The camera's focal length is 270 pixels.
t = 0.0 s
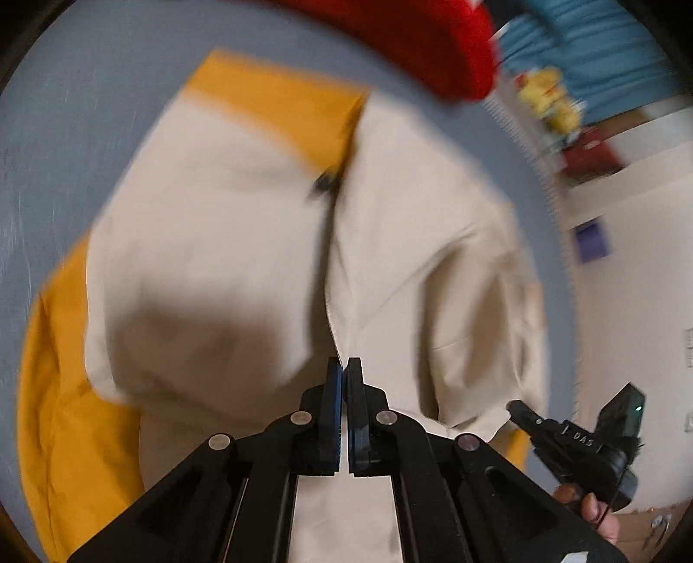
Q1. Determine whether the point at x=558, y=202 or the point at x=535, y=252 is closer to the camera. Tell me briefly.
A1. The point at x=535, y=252 is nearer.

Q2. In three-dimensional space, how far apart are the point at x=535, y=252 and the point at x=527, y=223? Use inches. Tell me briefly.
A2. That's roughly 3.1 inches.

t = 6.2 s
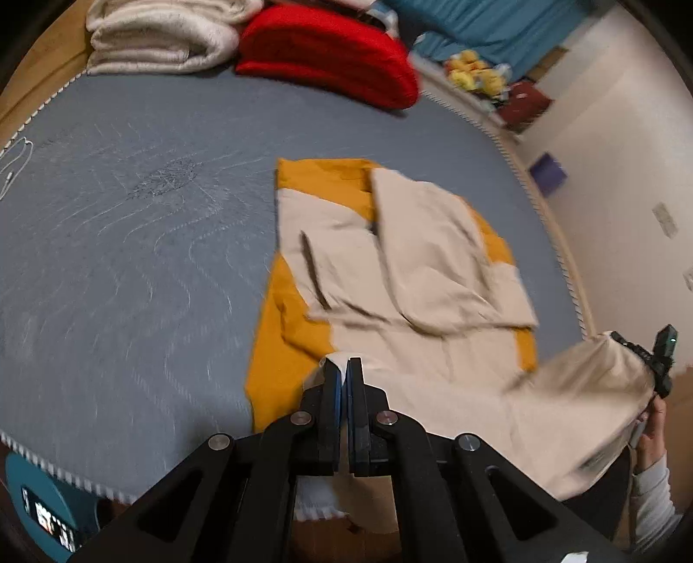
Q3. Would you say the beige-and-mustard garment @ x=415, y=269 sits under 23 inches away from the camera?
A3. yes

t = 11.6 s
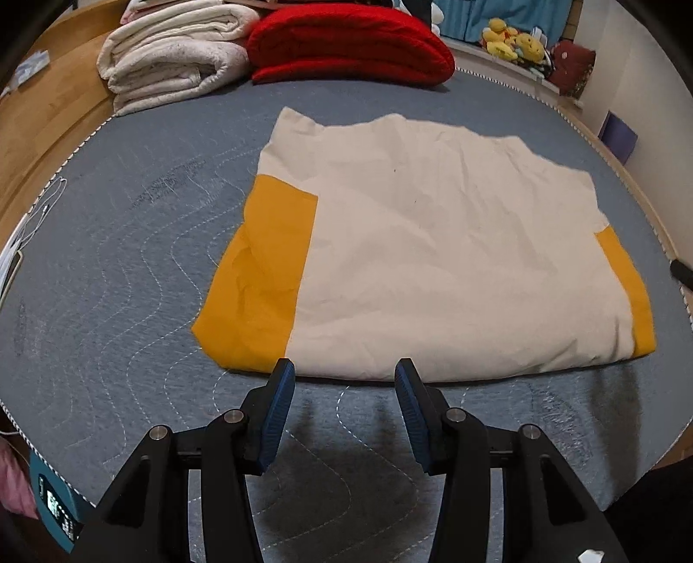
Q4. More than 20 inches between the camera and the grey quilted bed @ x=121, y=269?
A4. no

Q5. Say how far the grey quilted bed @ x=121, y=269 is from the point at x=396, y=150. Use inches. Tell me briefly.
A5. Close to 15.5 inches.

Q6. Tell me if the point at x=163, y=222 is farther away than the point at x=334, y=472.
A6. yes

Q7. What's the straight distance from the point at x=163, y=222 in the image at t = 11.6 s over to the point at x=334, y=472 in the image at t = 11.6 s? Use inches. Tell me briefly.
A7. Just about 13.5 inches.

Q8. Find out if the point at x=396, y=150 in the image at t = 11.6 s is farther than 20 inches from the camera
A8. no

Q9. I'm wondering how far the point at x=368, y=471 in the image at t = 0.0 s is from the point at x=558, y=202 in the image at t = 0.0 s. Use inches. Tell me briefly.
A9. Just about 55.3 inches.

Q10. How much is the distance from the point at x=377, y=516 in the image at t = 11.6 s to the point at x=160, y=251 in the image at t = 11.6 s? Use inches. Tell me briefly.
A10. Just about 13.6 inches.

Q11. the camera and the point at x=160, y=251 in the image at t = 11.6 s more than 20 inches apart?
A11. no

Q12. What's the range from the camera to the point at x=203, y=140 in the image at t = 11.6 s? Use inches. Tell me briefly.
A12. 15.3 inches, roughly.

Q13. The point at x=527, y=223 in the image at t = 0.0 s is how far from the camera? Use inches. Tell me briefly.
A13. 20.7 inches, roughly.

